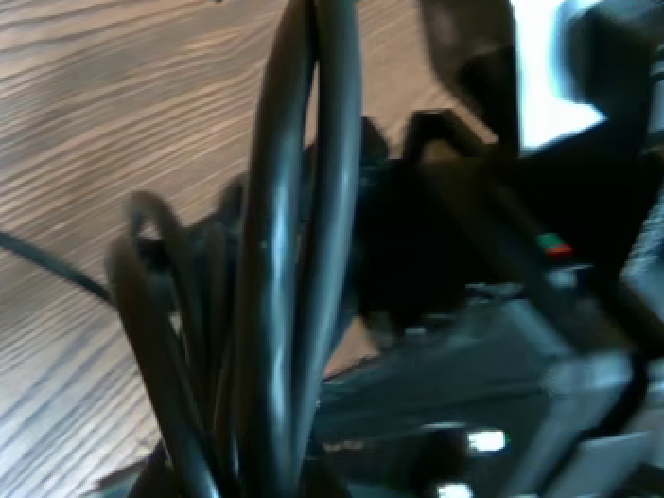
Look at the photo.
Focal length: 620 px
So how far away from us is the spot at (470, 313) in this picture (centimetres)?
12.5 centimetres.
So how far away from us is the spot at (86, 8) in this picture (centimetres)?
26.0 centimetres.
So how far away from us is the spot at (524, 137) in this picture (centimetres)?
12.3 centimetres.
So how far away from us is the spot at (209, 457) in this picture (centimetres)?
7.3 centimetres.
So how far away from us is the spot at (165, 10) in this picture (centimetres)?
29.0 centimetres.
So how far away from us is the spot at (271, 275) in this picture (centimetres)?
7.6 centimetres.
